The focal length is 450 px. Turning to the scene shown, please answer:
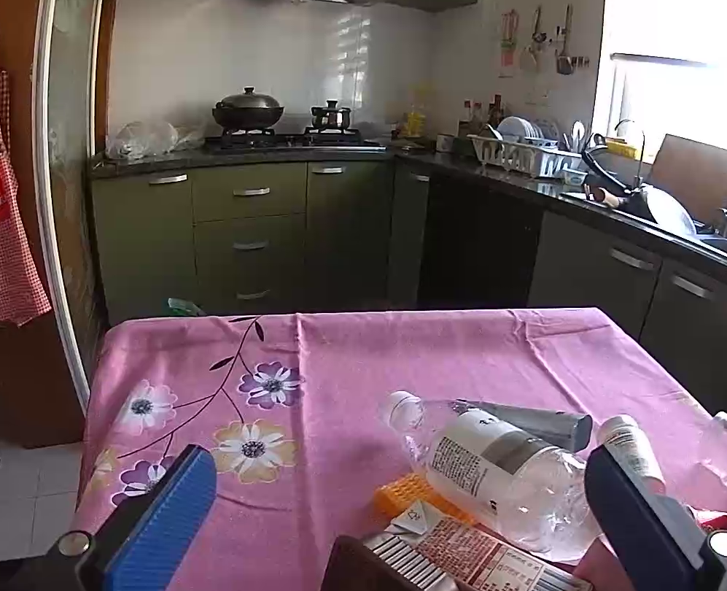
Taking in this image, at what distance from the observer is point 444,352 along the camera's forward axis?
486 mm

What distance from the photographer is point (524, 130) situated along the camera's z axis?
64.83 inches

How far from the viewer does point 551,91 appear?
170.4cm

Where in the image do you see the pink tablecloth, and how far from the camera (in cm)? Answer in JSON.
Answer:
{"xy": [331, 373], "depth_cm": 44.0}

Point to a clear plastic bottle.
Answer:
[499,468]

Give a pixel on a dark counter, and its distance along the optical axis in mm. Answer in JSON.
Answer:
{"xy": [547, 190], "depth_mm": 1249}

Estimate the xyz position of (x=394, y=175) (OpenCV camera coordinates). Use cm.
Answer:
(13.0, -53.1, 193.8)

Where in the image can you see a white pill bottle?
(634, 449)

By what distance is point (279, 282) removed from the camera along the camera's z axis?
190.4 cm

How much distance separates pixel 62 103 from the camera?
1.062 meters

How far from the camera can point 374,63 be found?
2.210 metres

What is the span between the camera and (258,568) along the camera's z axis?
9.23 inches

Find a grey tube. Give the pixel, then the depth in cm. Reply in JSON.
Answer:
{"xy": [528, 420], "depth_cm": 27.6}

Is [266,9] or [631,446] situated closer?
[631,446]

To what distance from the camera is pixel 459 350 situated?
1.611 ft

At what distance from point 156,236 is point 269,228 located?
464 millimetres

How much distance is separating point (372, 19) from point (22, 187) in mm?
1944

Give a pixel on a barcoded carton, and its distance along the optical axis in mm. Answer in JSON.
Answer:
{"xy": [491, 566], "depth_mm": 188}

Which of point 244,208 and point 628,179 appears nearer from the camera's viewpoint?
point 628,179

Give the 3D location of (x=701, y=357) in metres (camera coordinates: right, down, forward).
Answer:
(0.736, 0.123, 0.772)

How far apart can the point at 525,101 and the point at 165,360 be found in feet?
6.404

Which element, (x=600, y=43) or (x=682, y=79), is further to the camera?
(x=600, y=43)

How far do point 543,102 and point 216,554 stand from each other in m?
2.030
